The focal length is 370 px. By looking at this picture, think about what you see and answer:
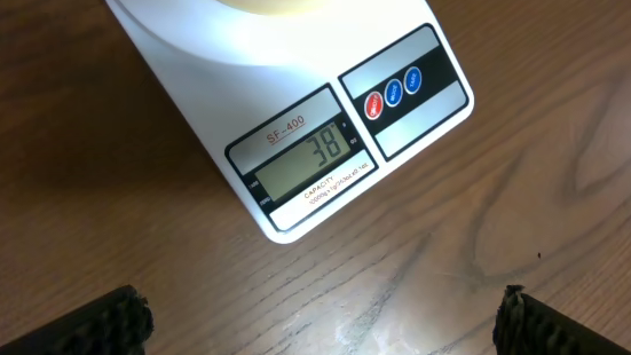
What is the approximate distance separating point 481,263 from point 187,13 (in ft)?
0.721

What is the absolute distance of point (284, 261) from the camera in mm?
211

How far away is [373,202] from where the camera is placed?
223 millimetres

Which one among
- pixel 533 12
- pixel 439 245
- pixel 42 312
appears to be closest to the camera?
pixel 42 312

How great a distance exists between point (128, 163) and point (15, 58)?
0.075 meters

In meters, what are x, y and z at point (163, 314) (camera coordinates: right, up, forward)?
(-0.080, -0.072, 0.197)

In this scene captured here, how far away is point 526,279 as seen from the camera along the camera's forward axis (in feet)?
0.788

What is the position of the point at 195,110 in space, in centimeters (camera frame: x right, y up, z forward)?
(-5.8, 3.2, 18.2)

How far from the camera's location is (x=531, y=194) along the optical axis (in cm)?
24.5

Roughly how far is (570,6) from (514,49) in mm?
61

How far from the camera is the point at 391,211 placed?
0.738 ft

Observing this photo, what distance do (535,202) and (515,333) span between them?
7.34 inches

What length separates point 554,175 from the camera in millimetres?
249

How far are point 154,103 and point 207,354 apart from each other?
138 millimetres

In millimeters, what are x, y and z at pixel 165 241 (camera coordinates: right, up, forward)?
(-80, -34, 199)

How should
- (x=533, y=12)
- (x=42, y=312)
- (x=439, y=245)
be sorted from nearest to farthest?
(x=42, y=312), (x=439, y=245), (x=533, y=12)

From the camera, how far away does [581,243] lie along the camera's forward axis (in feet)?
0.821

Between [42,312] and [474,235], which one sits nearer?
[42,312]

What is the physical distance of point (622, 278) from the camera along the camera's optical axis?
0.255m

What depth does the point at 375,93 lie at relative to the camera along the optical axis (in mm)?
206

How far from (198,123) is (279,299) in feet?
0.345

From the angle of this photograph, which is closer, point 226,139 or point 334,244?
point 226,139

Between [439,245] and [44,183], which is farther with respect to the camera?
[439,245]
